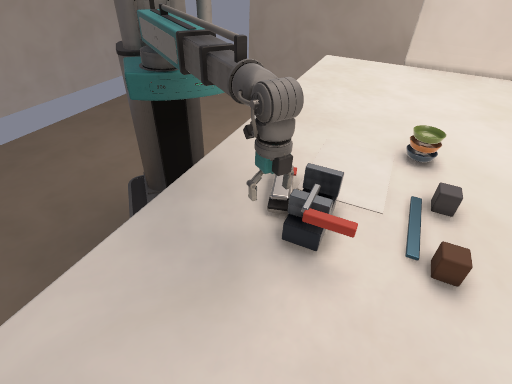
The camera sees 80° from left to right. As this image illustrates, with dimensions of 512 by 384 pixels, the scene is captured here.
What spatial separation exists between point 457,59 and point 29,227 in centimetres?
255.5

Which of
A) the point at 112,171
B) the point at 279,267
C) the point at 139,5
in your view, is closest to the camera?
the point at 279,267

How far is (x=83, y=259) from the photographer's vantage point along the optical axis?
0.60 m

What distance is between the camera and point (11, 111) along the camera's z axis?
2.78 meters

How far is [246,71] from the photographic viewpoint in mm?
529

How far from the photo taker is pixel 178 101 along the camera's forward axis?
1.26 metres

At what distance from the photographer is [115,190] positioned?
194.0 centimetres

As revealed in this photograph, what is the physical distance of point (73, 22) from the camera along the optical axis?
10.048 ft

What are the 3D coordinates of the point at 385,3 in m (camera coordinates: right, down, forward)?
(1.255, -1.826, 2.951)

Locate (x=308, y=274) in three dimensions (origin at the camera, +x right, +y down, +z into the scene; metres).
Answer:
(0.101, 0.159, 0.586)

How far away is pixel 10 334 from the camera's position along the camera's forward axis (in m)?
0.47

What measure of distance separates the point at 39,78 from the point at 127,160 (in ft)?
5.19

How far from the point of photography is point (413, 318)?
1.705 ft

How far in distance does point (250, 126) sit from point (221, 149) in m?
0.35

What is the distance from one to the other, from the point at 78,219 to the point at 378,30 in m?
3.19

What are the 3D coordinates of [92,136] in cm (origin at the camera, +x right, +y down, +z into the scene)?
(-134.3, -45.6, 250.1)

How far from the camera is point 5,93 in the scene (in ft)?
8.85

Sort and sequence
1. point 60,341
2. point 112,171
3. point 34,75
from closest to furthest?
1. point 60,341
2. point 112,171
3. point 34,75

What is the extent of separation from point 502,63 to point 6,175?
3080 millimetres

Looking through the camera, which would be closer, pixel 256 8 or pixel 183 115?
pixel 183 115

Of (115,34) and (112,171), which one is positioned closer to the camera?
(112,171)

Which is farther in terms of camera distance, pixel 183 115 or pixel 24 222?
pixel 24 222

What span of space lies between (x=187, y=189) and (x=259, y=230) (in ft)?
0.77
